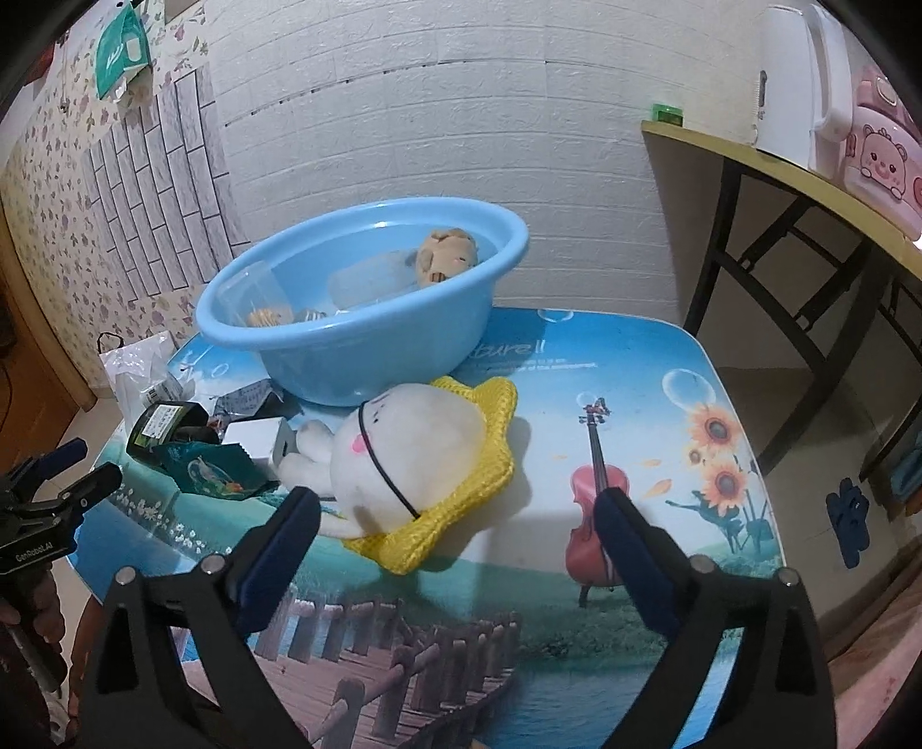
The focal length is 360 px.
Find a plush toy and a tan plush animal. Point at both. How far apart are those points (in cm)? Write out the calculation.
Plush toy: at (411, 461), depth ≈ 14.1 cm
Tan plush animal: at (446, 253), depth ≈ 24.5 cm
Difference in the image plane ≈ 12.8 cm
Depth difference = 24.5 − 14.1 = 10.4 cm
Total distance = √(difference in the image plane² + depth difference²) = √(12.8² + 10.4²) = 16.5 cm
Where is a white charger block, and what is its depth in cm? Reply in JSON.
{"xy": [267, 441], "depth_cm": 19.6}
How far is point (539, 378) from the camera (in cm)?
25.8
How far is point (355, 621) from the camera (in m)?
0.141
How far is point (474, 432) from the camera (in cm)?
14.9
